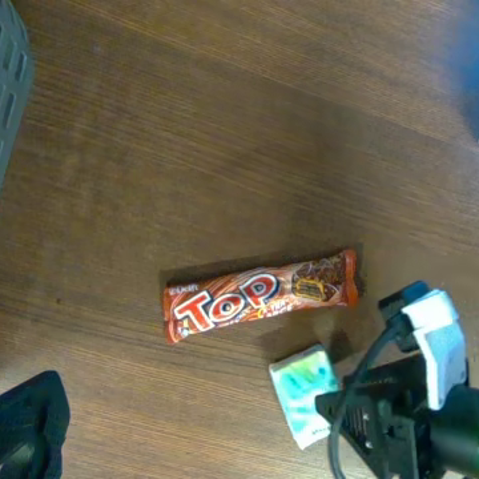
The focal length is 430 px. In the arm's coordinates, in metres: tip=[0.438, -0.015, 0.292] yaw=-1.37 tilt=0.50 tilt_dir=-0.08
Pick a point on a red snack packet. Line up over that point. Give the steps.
Red snack packet: at (245, 297)
Spot straight below the gripper: (232, 286)
Gap right in the picture ~ 0.011 m
Gap up in the picture ~ -0.009 m
Picture right, in the arm's axes = (cos(yaw), sin(yaw)) = (cos(-1.37), sin(-1.37)) = (0.199, -0.980)
Picture up, in the arm's axes = (-sin(yaw), cos(yaw)) = (0.980, 0.199)
Move = gap right * picture right + gap up * picture up = 0.011 * (0.199, -0.980) + (-0.009) * (0.980, 0.199) = (-0.007, -0.013) m
New position = tip + move = (0.438, -0.015) + (-0.007, -0.013) = (0.431, -0.028) m
Distance to move = sqrt((-0.007)**2 + (-0.013)**2) = 0.015 m
Lined up to begin with (within 0.02 m)? 0.015 < 0.02, so yes
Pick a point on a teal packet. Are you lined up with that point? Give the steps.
Teal packet: at (301, 373)
Spot straight below the gripper: (232, 286)
Gap right in the picture ~ 0.063 m
Gap up in the picture ~ -0.078 m
Picture right, in the arm's axes = (cos(yaw), sin(yaw)) = (cos(-1.37), sin(-1.37)) = (0.199, -0.980)
Picture up, in the arm's axes = (-sin(yaw), cos(yaw)) = (0.980, 0.199)
Move = gap right * picture right + gap up * picture up = 0.063 * (0.199, -0.980) + (-0.078) * (0.980, 0.199) = (-0.064, -0.077) m
New position = tip + move = (0.438, -0.015) + (-0.064, -0.077) = (0.374, -0.092) m
Distance to move = sqrt((-0.064)**2 + (-0.077)**2) = 0.100 m
Lined up (within 0.02 m)? 0.100 >= 0.02, so no
